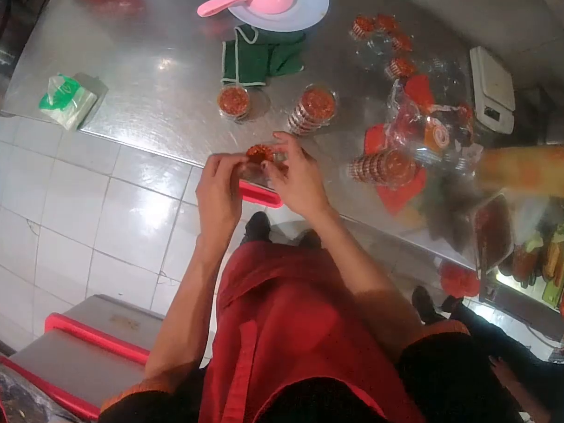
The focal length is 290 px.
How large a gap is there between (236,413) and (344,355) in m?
0.132

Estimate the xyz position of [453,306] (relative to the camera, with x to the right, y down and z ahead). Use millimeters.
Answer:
(1210, 623, 1645)

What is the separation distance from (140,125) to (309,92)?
329 millimetres

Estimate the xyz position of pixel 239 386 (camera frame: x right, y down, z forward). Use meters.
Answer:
(-0.038, 0.175, 0.246)

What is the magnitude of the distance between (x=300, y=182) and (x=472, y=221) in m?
0.395

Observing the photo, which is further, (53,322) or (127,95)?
(53,322)

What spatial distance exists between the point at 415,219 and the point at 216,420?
0.551 m

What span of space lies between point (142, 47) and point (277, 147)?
364 mm

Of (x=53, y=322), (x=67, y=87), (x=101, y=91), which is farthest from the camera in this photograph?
(x=53, y=322)

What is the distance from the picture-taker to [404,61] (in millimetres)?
540

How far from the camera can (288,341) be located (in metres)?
0.310

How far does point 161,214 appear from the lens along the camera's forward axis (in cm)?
142.3

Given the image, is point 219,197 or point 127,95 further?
point 127,95

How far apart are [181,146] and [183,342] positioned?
34.8 cm

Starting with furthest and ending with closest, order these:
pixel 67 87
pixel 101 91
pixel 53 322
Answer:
1. pixel 53 322
2. pixel 101 91
3. pixel 67 87

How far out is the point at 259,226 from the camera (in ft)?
4.486

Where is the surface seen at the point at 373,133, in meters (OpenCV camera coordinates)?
(0.190, -0.160, 0.552)

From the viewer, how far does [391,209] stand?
0.578 meters

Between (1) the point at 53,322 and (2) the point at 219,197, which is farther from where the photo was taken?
(1) the point at 53,322

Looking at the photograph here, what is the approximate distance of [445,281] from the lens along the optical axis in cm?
136.4

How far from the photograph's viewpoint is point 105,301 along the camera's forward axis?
4.520 feet

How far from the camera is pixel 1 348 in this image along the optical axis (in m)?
0.959

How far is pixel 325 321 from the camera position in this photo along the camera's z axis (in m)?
0.342
